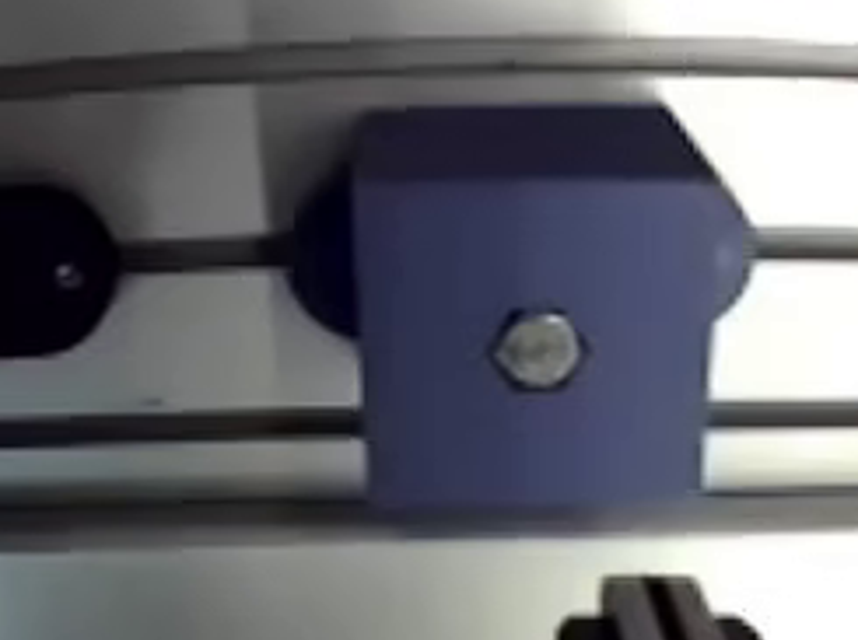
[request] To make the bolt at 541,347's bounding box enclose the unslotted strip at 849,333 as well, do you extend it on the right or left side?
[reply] right
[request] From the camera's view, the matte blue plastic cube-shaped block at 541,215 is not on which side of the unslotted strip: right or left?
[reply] right
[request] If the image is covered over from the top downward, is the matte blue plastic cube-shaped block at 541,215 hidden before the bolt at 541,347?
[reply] yes
